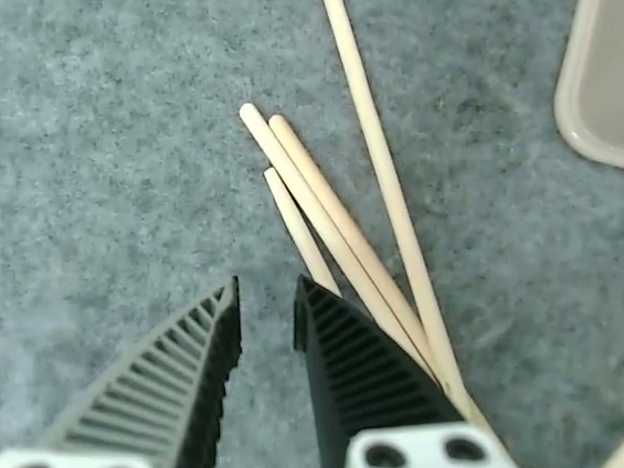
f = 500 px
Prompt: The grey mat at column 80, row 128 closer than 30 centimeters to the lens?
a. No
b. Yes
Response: b

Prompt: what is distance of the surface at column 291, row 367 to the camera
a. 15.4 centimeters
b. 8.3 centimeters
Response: a

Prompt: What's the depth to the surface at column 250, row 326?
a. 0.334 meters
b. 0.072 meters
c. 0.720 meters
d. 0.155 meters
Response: d

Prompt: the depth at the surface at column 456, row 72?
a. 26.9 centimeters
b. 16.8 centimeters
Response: b

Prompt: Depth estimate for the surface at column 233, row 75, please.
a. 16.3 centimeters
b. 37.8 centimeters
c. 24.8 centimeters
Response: a

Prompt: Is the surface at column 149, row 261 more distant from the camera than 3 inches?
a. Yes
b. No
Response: a

